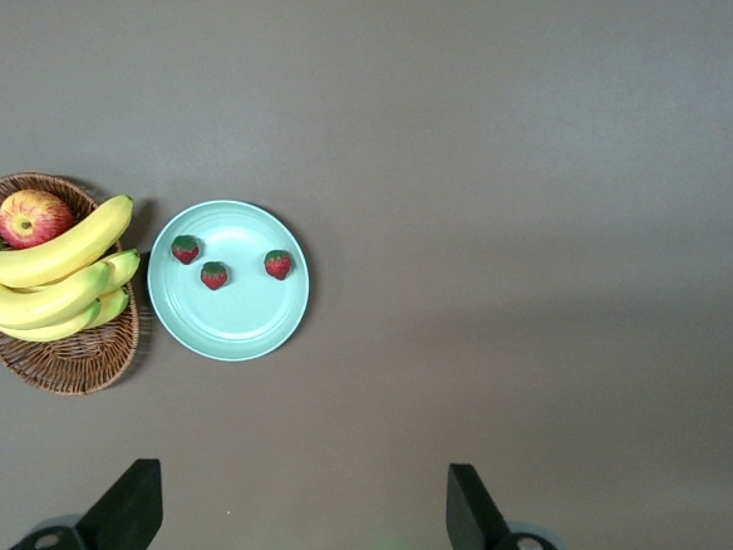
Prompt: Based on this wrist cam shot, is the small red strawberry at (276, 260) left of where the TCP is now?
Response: Yes

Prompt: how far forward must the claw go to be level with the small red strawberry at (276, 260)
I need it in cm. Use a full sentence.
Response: Counting only the direction the gripper points, the small red strawberry at (276, 260) is ahead of the jaw tips by 41.3 centimetres.

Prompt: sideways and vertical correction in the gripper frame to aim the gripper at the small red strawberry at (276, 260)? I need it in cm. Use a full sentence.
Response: Move the gripper 5.9 centimetres to the left and 8.0 centimetres up.

